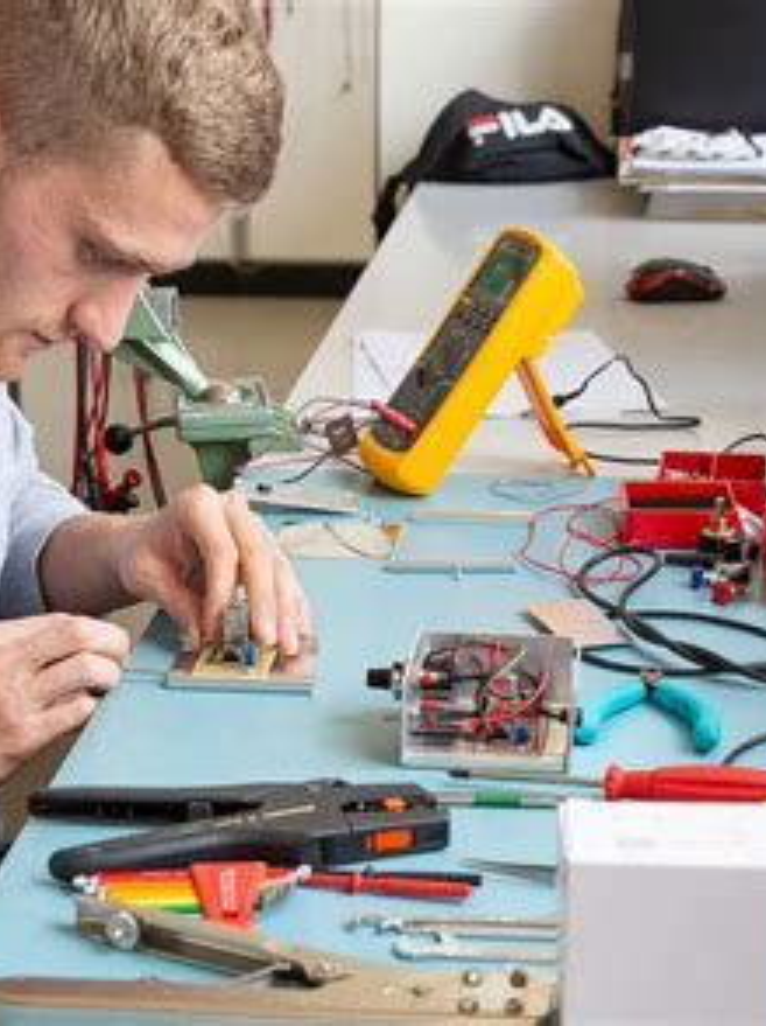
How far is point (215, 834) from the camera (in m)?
1.214
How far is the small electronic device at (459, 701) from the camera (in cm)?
136.3
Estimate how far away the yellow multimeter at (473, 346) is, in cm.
185.3
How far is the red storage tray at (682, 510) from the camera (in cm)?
173.1
